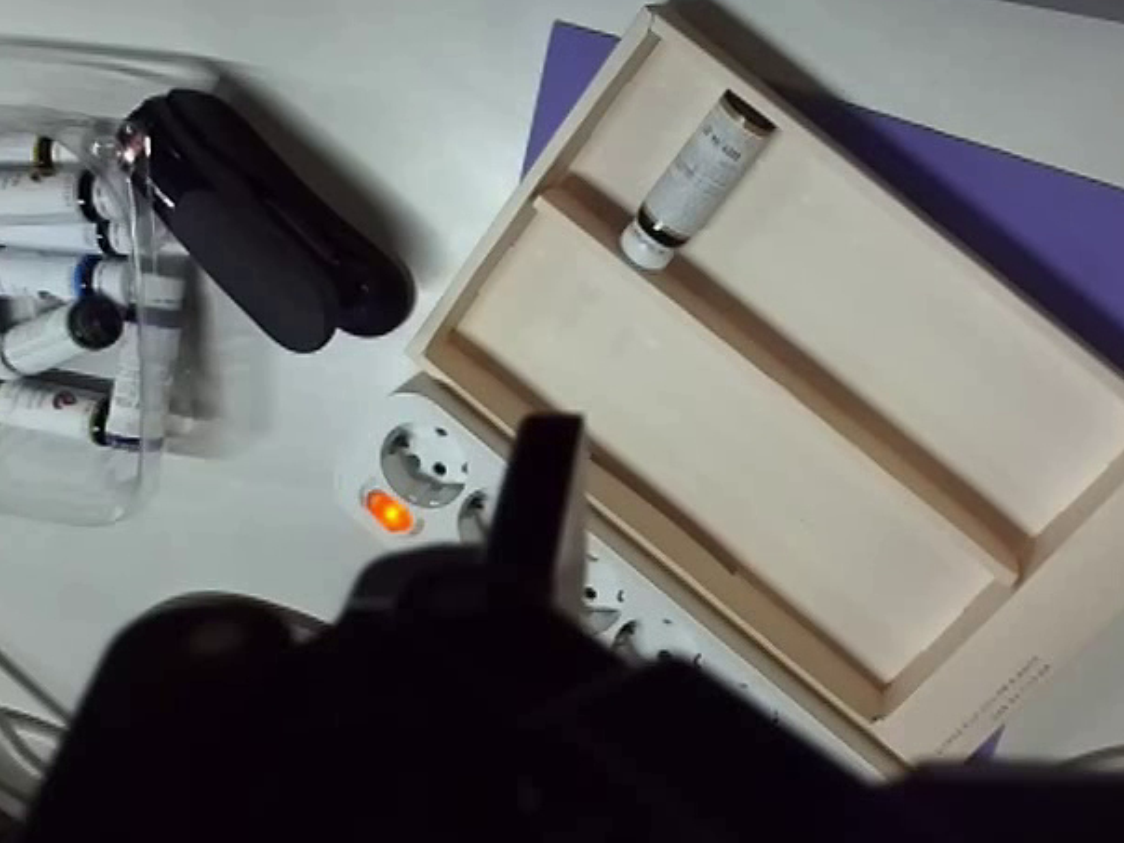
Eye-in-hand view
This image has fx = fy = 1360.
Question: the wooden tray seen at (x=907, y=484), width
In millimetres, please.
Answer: 182 millimetres.

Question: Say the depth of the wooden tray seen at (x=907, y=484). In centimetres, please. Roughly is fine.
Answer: 54 centimetres.

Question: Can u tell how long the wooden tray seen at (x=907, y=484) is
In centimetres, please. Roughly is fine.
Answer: 29 centimetres.

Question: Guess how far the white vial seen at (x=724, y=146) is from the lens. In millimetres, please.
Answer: 511 millimetres.

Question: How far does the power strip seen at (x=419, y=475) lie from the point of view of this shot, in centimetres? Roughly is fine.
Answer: 59 centimetres.

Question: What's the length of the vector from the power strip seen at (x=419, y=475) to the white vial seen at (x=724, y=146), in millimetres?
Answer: 200 millimetres.

